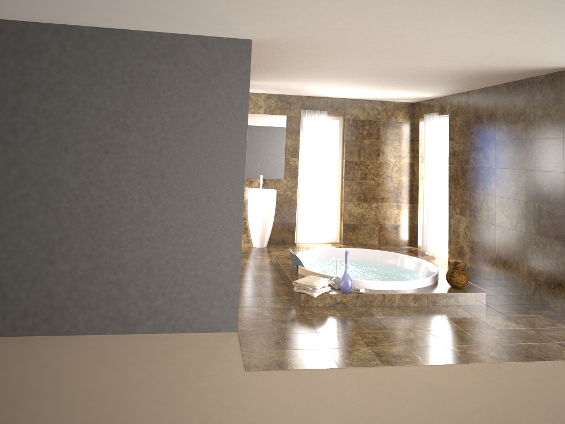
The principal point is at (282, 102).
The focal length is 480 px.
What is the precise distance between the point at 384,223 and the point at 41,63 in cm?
619

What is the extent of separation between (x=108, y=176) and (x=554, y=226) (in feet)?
14.8

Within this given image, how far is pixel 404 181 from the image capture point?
838 cm

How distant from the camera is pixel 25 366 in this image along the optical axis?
3.22 meters

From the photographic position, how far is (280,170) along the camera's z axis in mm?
8021

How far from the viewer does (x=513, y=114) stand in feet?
19.1

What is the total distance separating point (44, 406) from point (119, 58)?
2.49m

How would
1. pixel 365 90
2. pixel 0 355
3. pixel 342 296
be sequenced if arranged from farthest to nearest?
1. pixel 365 90
2. pixel 342 296
3. pixel 0 355

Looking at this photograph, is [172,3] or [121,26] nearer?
[172,3]

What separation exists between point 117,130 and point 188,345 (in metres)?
1.79

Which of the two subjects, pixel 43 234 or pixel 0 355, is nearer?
pixel 0 355

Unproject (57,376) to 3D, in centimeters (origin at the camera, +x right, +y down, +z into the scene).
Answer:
(-147, 178, 311)

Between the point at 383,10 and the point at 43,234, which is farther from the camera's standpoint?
the point at 43,234

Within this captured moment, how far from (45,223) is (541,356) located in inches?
160

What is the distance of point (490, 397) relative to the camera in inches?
121

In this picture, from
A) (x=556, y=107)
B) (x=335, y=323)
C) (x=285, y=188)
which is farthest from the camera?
(x=285, y=188)

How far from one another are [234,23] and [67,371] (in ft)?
8.83

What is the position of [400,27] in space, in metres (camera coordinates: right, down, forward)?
(0.91, -0.57, 3.67)

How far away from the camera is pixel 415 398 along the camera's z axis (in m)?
3.01

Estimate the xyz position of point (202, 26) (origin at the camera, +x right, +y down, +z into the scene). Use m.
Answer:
(-0.65, -0.61, 3.89)

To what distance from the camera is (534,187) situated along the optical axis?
5379 millimetres

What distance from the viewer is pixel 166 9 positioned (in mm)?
3449

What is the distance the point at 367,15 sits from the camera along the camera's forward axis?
3376 mm
